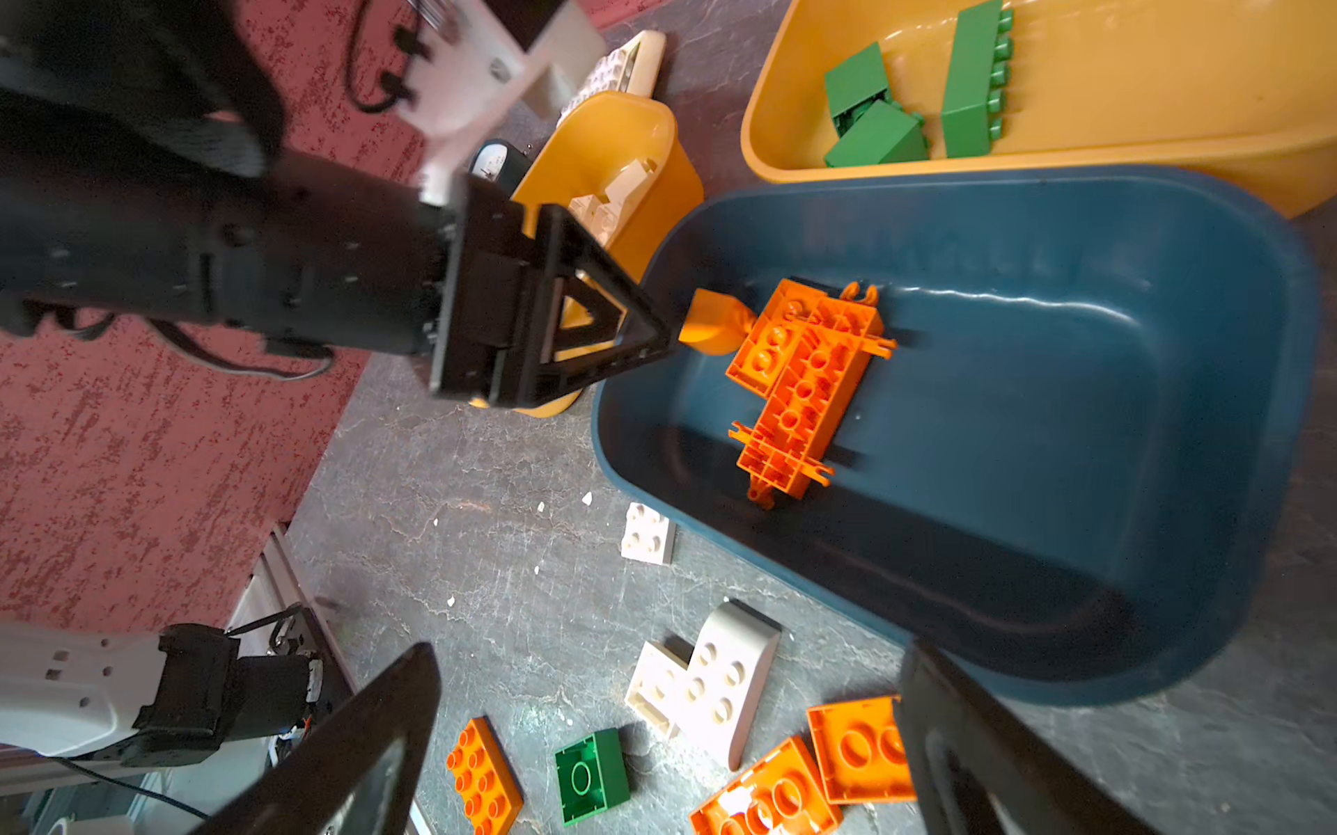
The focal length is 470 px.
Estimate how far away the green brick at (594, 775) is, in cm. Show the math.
True size ≈ 3.9 cm
Edges: (558, 783), (626, 769)
Size in pixels = √((626 - 558)² + (783 - 769)²) = 69 px
Distance from the camera = focal length · true size / size in pixels = 470 · 3.9 / 69 = 26.6 cm
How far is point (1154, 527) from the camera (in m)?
0.16
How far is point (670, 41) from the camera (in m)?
0.47
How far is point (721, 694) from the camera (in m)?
0.22
